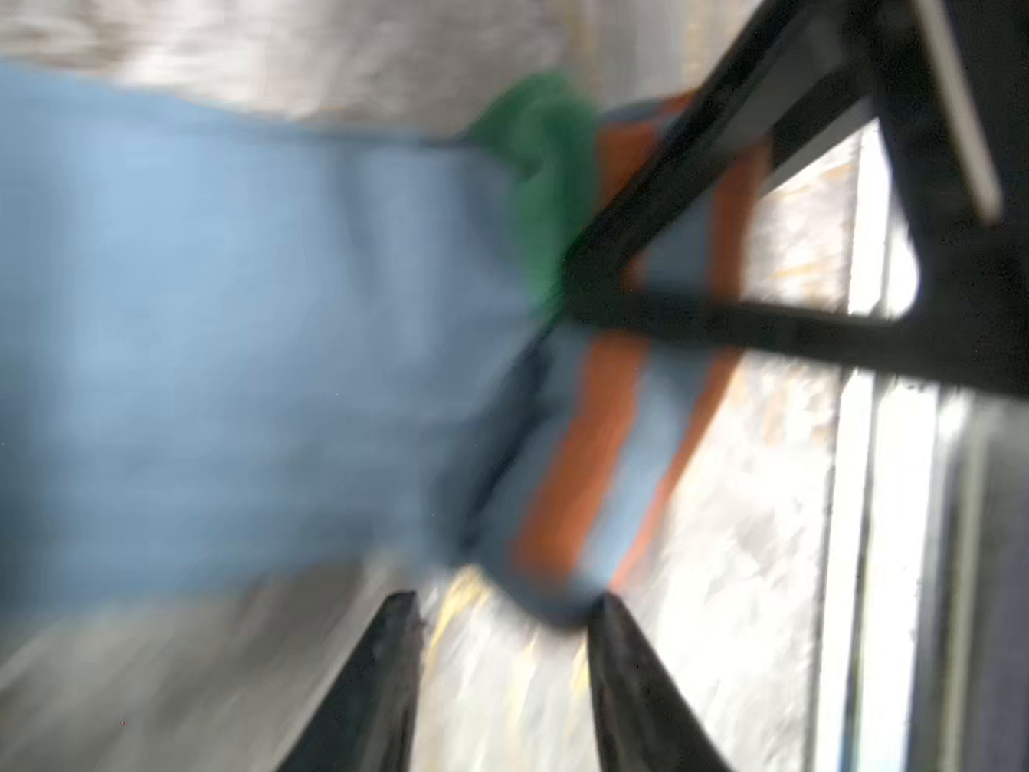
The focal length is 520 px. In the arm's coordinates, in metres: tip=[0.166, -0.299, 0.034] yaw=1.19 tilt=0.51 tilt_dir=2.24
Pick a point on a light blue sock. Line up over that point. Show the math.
Light blue sock: at (227, 316)
Where the gripper would land: (475, 579)
Error right in the picture ≈ -0.051 m
Error up in the picture ≈ 0.054 m
Picture right, in the arm's axes = (cos(yaw), sin(yaw)) = (cos(1.19), sin(1.19)) = (0.372, 0.928)
Picture up, in the arm's axes = (-sin(yaw), cos(yaw)) = (-0.928, 0.372)
Move = error right × picture right + error up × picture up = -0.051 × (0.372, 0.928) + 0.054 × (-0.928, 0.372) = (-0.069, -0.027) m
Goal = tip + move = (0.166, -0.299) + (-0.069, -0.027) = (0.097, -0.326) m
Length of the move = √((-0.069)² + (-0.027)²) = 0.074 m
Lined up to begin with (within 0.02 m)? 0.074 ≥ 0.02, so no
